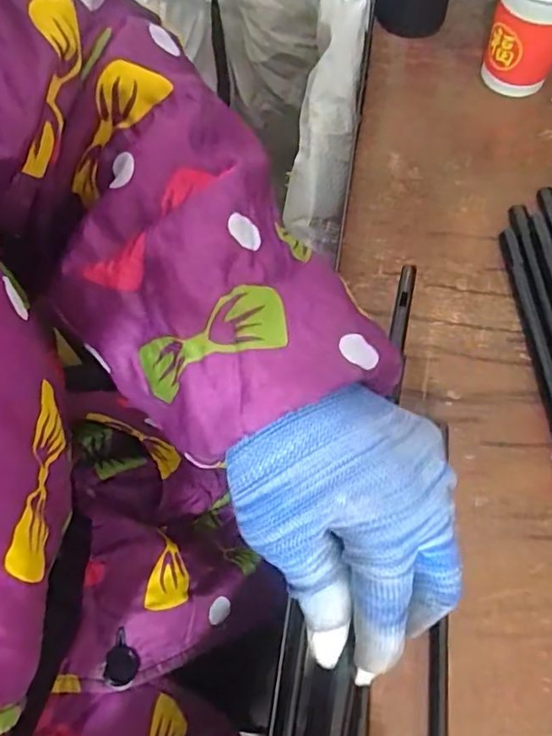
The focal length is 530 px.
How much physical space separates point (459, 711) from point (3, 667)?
0.202 metres

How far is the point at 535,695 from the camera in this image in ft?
0.817

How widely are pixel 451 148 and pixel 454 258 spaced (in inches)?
4.12

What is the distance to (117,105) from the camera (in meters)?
0.228

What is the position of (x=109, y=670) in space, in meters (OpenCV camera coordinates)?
(-0.087, 0.160, 0.289)

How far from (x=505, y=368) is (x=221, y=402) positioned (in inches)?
8.51

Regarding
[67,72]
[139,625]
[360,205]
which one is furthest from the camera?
[360,205]

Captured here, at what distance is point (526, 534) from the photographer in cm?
28.1

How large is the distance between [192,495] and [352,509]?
22.1 cm

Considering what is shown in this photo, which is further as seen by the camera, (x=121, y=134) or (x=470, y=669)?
(x=470, y=669)

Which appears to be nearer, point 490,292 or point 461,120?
point 490,292

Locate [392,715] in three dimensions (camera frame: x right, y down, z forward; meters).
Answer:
(0.056, 0.165, 0.250)

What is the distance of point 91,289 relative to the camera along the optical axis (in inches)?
8.55

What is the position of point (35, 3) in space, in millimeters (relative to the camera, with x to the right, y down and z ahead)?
(-89, -136, 201)

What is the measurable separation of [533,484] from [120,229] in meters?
0.255

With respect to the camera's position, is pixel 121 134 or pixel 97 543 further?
pixel 97 543

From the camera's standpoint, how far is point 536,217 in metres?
0.356

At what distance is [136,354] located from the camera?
0.217 meters

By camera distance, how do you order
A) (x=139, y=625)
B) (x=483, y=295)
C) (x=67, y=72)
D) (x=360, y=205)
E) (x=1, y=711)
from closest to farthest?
(x=1, y=711), (x=67, y=72), (x=139, y=625), (x=483, y=295), (x=360, y=205)

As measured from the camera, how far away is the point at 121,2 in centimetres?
23.6

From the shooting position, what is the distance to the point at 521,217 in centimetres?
36.0

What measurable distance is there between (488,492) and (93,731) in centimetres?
24.3

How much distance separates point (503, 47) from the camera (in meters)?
0.399
